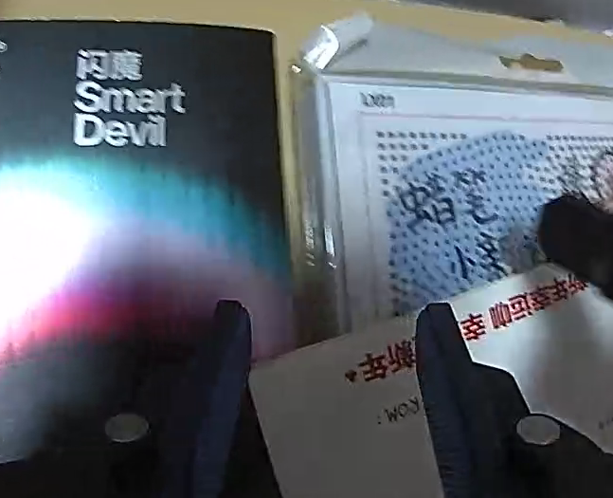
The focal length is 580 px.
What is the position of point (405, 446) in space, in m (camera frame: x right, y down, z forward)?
(0.025, 0.050, 0.141)

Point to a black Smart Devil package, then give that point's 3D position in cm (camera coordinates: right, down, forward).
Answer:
(68, 236), at (-5.3, -0.2, 12.2)

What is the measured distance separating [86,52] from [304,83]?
2.28 inches

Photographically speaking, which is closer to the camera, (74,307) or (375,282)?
(74,307)

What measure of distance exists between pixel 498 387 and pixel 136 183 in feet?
0.287

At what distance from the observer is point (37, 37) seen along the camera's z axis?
12.3cm

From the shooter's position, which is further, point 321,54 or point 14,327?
point 321,54

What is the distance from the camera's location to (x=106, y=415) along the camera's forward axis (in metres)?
0.121

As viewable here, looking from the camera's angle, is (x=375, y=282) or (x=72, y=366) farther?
(x=375, y=282)

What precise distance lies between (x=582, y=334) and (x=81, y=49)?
159 mm

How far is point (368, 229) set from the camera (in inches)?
5.83

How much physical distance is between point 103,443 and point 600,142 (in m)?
0.173

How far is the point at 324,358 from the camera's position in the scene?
0.139 m

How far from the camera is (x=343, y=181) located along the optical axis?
0.148 metres

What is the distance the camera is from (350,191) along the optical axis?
148 millimetres

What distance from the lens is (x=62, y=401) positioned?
11.8cm

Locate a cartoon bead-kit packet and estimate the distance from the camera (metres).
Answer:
(485,160), 0.162 metres

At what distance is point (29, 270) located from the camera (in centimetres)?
11.9

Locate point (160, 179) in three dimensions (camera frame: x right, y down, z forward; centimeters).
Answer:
(-3.3, -1.5, 13.0)
